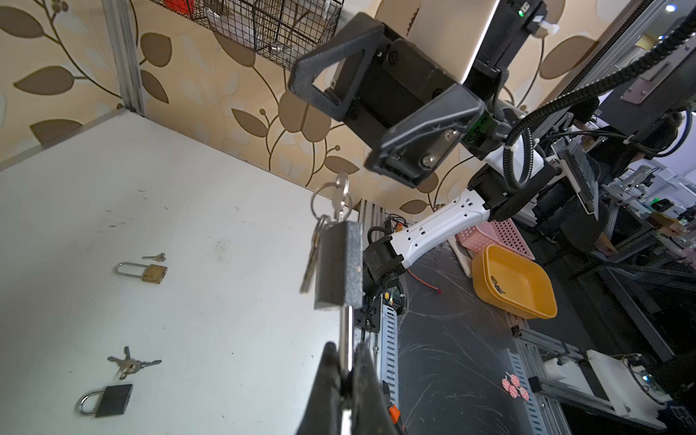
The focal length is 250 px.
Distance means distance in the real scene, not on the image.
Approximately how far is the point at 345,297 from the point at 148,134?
813mm

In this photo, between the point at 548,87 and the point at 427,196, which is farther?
the point at 427,196

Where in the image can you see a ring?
[323, 202]

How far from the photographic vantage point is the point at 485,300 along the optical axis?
2.372 feet

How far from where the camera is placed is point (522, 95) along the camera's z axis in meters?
0.588

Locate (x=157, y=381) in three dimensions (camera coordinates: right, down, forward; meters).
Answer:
(-0.279, 0.225, 0.357)

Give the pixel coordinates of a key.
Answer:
(342, 189)

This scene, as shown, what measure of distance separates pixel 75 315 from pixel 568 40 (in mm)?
1011

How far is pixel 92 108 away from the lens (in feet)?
2.038

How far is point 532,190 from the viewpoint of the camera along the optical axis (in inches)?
17.01

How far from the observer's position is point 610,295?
2.518m

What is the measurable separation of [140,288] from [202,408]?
21.7 cm

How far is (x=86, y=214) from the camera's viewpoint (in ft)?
1.529

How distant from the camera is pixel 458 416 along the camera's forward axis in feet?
1.601

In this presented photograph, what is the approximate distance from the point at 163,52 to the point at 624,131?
1.067 metres

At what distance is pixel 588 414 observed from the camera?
62.2cm

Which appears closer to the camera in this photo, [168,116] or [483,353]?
[483,353]

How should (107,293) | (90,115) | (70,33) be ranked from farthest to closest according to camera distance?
(90,115), (70,33), (107,293)

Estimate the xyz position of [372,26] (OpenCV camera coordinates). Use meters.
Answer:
(0.015, -0.111, 0.153)
